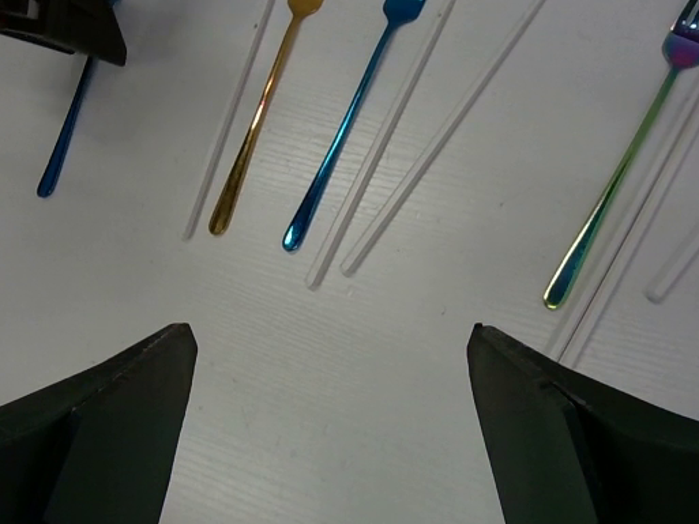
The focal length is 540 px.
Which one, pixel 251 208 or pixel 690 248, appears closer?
pixel 690 248

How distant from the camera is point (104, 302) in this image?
0.335m

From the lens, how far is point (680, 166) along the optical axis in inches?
11.42

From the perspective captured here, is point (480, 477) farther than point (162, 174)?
No

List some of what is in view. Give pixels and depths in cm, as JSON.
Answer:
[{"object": "iridescent fork", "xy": [686, 49], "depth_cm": 29.7}]

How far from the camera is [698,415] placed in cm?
27.0

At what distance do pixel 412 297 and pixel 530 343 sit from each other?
67mm

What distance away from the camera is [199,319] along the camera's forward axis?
12.68 inches

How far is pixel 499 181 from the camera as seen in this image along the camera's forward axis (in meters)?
0.306

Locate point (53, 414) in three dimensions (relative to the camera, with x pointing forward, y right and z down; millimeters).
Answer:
(82, -46, 24)

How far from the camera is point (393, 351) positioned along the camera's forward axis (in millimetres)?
300

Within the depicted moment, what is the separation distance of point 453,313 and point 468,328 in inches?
0.44

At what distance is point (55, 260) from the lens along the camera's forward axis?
346 millimetres

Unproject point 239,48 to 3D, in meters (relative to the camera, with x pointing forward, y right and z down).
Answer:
(0.348, -0.072, -0.140)

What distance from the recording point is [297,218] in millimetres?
321

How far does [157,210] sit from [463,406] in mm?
220

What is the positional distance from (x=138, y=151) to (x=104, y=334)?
0.396 feet

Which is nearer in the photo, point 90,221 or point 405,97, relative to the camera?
point 405,97
